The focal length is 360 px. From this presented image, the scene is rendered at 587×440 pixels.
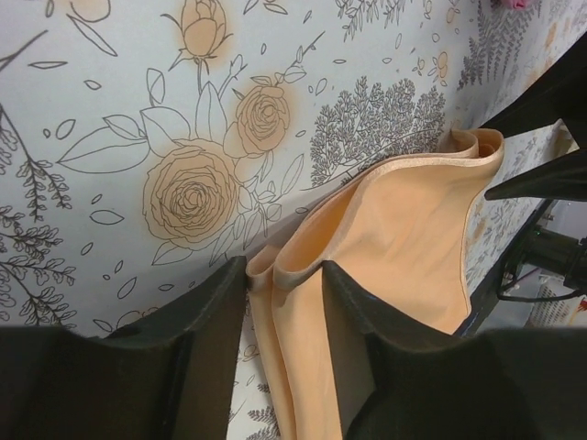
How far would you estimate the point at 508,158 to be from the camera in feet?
1.230

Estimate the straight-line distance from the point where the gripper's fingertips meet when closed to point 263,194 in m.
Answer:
0.032

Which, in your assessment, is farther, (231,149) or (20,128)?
(231,149)

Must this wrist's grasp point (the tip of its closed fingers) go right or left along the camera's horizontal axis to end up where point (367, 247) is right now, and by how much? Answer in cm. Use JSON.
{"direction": "right", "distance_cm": 4.9}

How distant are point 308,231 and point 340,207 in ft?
0.085

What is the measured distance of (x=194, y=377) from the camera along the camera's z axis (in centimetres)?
6.6

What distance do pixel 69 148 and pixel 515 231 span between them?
56.8 centimetres

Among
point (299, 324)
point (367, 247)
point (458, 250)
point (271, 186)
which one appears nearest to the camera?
point (271, 186)

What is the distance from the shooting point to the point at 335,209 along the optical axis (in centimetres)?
18.1

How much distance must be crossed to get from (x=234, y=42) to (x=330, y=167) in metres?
0.077

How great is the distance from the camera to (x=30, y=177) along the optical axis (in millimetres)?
95

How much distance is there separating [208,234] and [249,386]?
101 millimetres

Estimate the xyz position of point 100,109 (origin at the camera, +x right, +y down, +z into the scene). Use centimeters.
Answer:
(-5.2, -3.2, 10.1)

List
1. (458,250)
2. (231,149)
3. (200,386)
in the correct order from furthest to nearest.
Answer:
(458,250) > (231,149) > (200,386)

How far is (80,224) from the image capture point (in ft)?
0.352

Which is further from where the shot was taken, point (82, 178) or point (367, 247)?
point (367, 247)

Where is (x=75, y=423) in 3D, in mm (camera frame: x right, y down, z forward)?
(-21, 20, 35)

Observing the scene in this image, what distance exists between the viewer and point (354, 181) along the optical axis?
0.192m

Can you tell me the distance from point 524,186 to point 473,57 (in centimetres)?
9.4

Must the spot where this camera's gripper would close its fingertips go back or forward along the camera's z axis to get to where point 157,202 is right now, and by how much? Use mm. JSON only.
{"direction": "back", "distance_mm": 27}

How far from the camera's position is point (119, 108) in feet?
0.341

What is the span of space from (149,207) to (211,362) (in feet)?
0.204

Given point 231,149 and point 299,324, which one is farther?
point 299,324

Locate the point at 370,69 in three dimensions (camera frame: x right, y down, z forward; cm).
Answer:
(4.1, -7.5, 17.4)

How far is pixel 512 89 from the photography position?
315mm

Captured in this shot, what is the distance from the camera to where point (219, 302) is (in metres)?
0.094

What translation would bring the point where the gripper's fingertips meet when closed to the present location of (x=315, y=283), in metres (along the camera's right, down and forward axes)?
(0.017, 0.013, 0.037)
